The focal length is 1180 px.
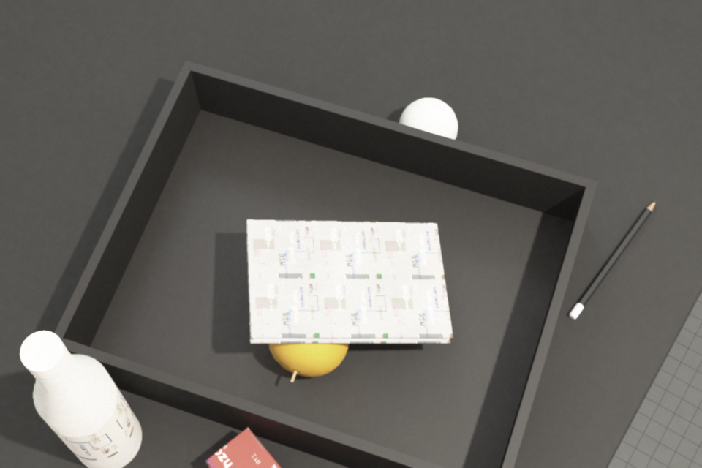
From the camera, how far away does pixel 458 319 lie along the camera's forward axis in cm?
107.9

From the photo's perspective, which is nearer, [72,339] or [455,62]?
[72,339]

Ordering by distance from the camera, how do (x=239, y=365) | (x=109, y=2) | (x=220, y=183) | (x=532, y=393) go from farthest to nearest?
(x=109, y=2) → (x=220, y=183) → (x=239, y=365) → (x=532, y=393)

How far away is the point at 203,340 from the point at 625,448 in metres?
1.053

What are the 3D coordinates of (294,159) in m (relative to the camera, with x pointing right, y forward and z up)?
(-0.055, 1.152, 0.073)

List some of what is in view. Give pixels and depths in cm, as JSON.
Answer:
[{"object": "pencil", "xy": [611, 262], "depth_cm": 109.6}, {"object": "book", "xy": [346, 282], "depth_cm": 101.8}]

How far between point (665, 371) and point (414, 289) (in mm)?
1071

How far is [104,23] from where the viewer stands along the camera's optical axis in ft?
4.023

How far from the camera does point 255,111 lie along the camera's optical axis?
1141 millimetres

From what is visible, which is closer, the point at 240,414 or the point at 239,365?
the point at 240,414

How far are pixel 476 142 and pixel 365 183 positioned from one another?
0.119 meters

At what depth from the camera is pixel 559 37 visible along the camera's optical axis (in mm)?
1210

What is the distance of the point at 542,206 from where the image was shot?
3.653ft

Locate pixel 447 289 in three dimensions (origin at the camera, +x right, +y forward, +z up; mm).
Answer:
(90, 1092, -51)

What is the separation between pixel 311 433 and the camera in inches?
37.96

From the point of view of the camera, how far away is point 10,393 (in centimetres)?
105.9

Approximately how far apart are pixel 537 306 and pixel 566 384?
76 mm

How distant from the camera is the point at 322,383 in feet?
3.462
